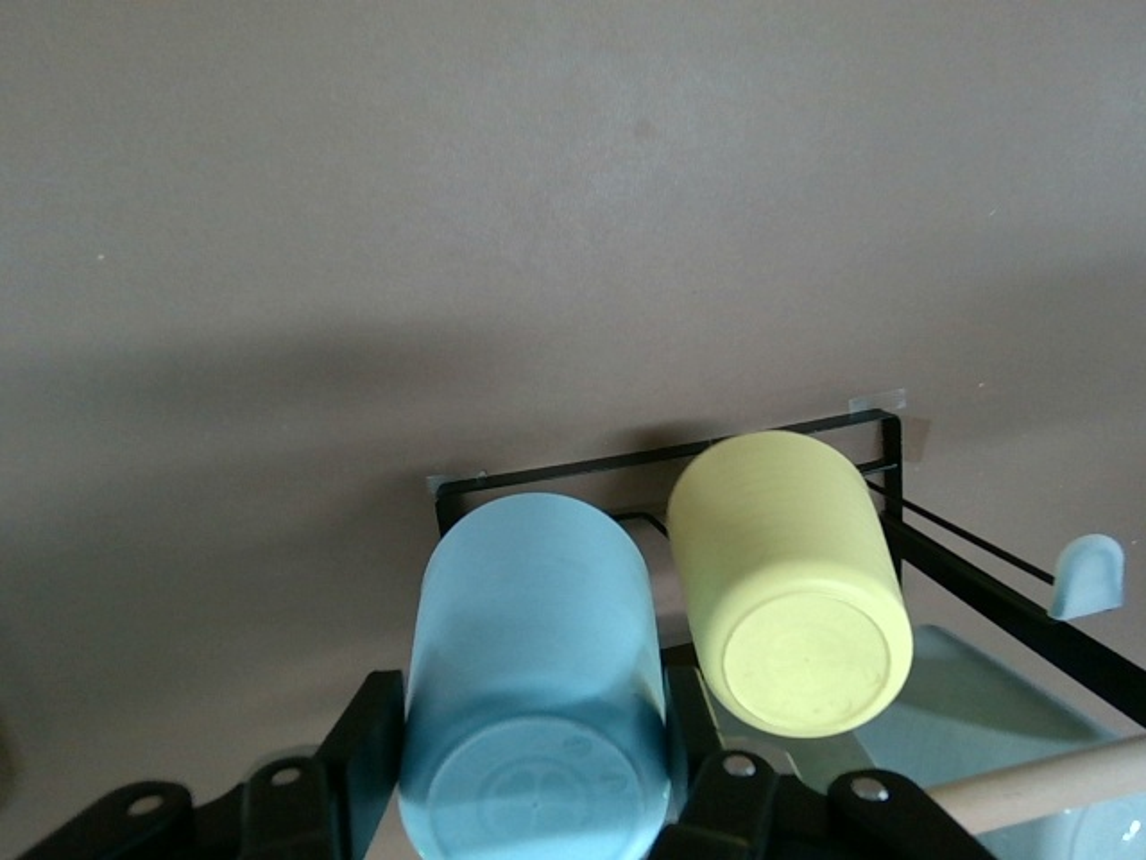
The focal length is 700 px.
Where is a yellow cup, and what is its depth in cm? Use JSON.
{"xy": [794, 576], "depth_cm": 18.5}
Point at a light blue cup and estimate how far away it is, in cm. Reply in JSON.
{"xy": [534, 688], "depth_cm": 13.5}
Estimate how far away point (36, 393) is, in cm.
28.4
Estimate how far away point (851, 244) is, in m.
0.33
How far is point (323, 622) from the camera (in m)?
0.33
